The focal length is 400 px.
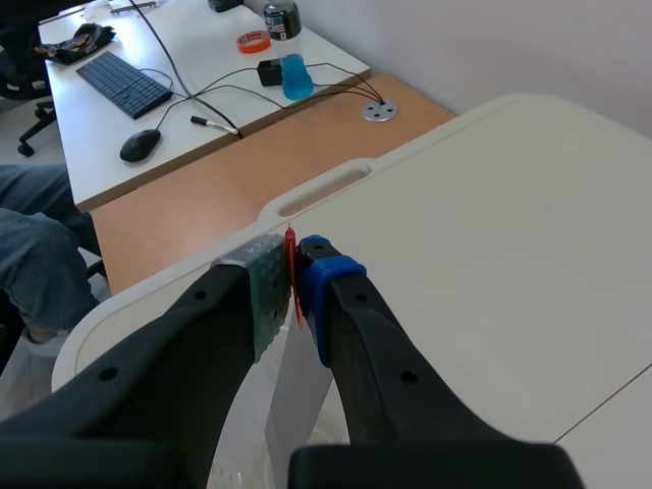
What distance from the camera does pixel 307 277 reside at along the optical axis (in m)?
0.11

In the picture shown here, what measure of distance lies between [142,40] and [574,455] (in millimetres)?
1405

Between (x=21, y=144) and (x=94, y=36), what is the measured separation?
1.33 metres

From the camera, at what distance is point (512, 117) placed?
0.41 metres

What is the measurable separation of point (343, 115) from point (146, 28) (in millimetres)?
858

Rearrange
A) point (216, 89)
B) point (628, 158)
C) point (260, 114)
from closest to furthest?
point (628, 158) → point (260, 114) → point (216, 89)

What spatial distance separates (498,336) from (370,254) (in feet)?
0.38

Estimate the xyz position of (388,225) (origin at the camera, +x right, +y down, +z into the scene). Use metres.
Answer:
(0.050, -0.014, 0.351)

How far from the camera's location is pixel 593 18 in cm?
47.1

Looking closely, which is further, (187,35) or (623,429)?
(187,35)

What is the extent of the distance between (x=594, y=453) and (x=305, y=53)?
1.00m

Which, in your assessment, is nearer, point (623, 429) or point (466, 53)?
point (623, 429)

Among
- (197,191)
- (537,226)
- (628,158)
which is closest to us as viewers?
(537,226)

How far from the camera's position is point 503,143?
0.39 meters

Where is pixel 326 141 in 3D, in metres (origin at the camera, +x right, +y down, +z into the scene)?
(-0.011, -0.196, 0.778)

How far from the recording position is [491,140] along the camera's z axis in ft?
1.30

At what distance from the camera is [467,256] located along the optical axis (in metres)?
0.32

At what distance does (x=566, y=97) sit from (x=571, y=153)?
9.55 inches

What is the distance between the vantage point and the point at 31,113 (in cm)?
240.0

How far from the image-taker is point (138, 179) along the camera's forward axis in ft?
2.58

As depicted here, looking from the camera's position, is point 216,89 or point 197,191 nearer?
point 197,191

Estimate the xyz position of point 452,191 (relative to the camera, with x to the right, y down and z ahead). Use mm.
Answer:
(110, -46, 364)

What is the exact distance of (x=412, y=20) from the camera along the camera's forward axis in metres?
0.74
